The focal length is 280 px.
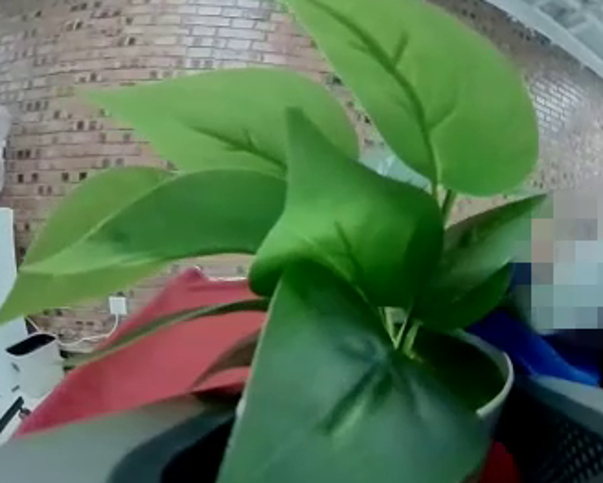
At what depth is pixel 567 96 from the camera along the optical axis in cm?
164.9

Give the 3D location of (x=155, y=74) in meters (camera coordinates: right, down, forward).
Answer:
(-0.840, -0.877, 1.405)

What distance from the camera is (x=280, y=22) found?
1417 mm

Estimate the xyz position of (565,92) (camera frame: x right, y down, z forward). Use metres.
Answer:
(2.343, -1.473, 1.645)

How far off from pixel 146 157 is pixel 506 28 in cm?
273.0

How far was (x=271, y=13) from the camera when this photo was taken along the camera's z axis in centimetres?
140.5

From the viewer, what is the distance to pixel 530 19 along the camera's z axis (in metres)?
1.504

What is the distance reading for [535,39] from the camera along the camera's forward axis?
5.084ft

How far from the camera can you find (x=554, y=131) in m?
1.680

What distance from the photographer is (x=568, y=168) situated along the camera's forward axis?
1.749 m

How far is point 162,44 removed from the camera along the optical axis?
4.539 ft

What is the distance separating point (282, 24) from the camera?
55.84 inches

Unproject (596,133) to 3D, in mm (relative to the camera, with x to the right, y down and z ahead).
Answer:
(2988, -1218, 1743)
